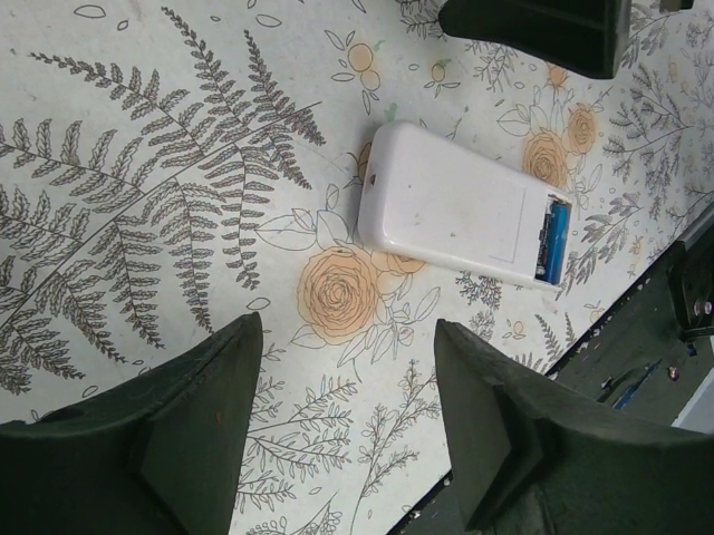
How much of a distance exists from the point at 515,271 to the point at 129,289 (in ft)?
0.562

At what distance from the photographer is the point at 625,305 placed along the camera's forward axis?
1.054 feet

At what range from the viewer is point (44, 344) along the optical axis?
146 millimetres

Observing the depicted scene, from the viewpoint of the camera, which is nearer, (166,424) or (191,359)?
(166,424)

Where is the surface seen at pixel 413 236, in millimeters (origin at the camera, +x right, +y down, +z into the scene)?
(23, -12, 198)

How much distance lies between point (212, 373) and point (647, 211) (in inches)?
13.17

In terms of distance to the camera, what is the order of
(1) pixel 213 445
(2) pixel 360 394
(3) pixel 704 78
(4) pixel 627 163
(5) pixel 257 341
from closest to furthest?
1. (1) pixel 213 445
2. (5) pixel 257 341
3. (2) pixel 360 394
4. (4) pixel 627 163
5. (3) pixel 704 78

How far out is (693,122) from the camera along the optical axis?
14.21 inches

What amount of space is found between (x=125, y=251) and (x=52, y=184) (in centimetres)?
2.9

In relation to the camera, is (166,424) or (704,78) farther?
(704,78)

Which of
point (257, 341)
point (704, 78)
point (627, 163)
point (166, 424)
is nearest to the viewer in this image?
point (166, 424)

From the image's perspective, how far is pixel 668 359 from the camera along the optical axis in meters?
0.353

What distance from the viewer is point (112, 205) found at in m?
0.154

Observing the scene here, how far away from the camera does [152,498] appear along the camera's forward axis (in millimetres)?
69

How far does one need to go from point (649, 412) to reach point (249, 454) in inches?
11.76

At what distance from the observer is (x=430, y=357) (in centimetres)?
23.1

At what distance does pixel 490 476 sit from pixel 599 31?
0.165 m

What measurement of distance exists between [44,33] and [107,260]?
0.069m

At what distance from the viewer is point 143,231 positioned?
15.9cm

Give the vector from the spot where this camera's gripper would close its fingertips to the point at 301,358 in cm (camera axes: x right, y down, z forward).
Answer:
(-2.0, 1.6, 4.5)

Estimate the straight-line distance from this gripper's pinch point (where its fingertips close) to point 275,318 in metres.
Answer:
0.047

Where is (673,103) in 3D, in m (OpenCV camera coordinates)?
(0.227, -0.118, 0.343)

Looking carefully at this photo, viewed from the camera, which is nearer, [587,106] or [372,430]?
[372,430]

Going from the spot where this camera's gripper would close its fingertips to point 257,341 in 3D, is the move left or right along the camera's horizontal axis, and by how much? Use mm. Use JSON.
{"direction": "left", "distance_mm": 27}

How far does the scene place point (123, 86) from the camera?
15.4cm

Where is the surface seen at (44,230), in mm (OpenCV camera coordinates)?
(-95, -11, 144)

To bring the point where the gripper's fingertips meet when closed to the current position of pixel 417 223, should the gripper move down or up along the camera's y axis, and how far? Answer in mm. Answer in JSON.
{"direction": "up", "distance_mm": 38}
